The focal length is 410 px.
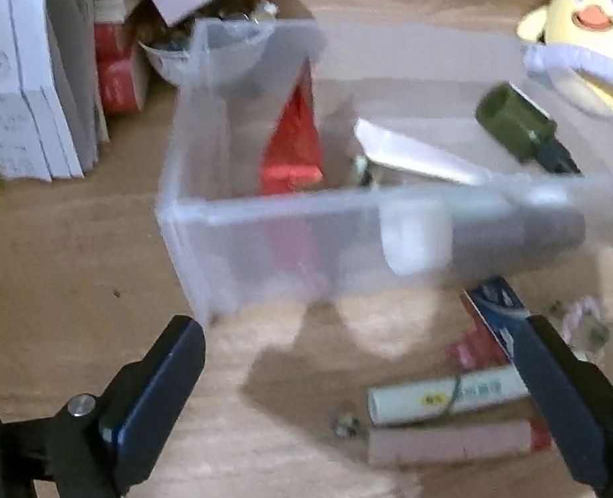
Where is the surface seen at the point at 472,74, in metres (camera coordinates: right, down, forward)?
(0.124, -0.131, 0.270)

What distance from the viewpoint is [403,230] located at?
153mm

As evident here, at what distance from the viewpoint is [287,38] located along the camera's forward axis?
0.763 feet

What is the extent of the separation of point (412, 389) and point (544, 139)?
0.20m

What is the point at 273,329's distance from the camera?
0.612 feet

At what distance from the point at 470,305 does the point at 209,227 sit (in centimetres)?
13.3

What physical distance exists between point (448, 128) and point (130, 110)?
0.819 ft

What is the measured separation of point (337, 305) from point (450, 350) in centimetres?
5.8

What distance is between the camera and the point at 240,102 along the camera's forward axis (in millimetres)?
267

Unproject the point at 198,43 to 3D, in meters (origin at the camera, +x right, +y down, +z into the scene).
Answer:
(-0.062, -0.109, 0.197)

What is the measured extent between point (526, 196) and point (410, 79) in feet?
0.52

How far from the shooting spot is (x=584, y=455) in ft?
0.20

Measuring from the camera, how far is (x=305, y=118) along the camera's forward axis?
0.618 ft

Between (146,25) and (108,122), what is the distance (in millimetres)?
78

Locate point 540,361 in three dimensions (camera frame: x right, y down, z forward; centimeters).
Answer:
(5.7, 3.0, 8.7)

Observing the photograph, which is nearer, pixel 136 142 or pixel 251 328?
pixel 251 328

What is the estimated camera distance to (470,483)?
0.462 feet

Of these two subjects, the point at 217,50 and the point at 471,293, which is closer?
the point at 471,293

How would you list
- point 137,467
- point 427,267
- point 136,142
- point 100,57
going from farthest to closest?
point 136,142 > point 100,57 > point 427,267 > point 137,467

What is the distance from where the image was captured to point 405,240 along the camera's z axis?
0.525 feet

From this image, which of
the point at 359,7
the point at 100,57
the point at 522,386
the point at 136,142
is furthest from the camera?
the point at 359,7

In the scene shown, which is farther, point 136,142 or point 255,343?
point 136,142

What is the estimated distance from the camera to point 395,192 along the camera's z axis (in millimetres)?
138
